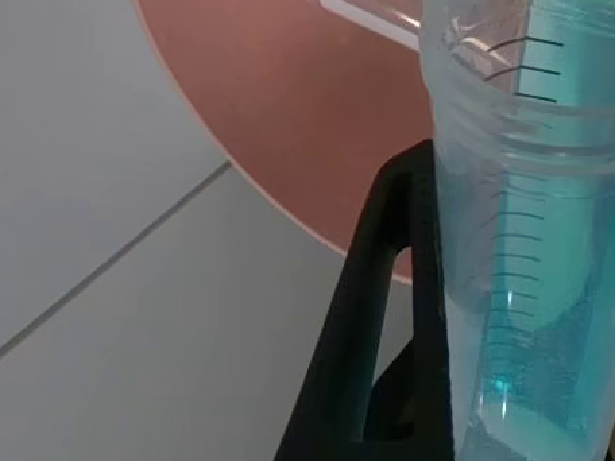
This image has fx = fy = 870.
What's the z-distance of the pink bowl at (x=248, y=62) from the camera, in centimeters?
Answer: 28.7
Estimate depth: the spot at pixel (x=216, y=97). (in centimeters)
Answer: 28.6
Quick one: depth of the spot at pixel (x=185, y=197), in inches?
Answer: 17.4
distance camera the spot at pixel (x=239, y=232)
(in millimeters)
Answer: 496
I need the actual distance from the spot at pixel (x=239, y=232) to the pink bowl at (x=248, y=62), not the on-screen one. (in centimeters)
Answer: 21.7
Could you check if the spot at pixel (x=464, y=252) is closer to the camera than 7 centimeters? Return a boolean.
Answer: false
